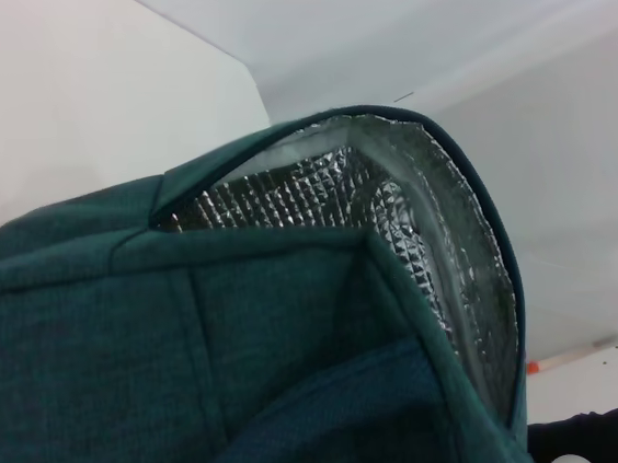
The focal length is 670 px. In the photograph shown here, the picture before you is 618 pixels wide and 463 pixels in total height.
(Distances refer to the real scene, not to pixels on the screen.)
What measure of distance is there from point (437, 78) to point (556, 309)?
0.576 metres

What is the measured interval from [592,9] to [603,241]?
481 millimetres

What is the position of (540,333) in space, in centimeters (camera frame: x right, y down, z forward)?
(50.0, 22.1, 144.0)

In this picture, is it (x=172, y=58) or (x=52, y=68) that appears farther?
(x=172, y=58)

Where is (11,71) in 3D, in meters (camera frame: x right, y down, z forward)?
(-0.169, -0.091, 0.388)

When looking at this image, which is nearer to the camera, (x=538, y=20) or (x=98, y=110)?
(x=98, y=110)

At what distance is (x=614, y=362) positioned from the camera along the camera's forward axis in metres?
1.621

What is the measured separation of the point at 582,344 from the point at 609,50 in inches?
23.79

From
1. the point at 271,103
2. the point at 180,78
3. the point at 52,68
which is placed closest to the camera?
the point at 52,68

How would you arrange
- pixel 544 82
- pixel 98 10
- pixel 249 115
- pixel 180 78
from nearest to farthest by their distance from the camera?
1. pixel 98 10
2. pixel 180 78
3. pixel 249 115
4. pixel 544 82

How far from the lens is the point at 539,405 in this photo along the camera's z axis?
5.524 ft

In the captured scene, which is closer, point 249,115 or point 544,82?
point 249,115

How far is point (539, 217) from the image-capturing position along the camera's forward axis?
1404 mm

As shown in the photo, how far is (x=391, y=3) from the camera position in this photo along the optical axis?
79.5 centimetres

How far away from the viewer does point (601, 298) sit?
1.401 meters

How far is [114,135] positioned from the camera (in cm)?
46.9

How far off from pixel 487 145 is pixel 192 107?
0.936 meters

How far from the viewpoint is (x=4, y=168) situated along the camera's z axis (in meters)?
0.351

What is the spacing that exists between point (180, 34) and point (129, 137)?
20.7cm

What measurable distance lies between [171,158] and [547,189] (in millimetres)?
1049

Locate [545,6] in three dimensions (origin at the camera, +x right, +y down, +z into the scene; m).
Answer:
(0.358, -0.343, 1.027)

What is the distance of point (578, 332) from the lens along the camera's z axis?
142.4 centimetres

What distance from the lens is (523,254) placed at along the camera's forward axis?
142.1cm
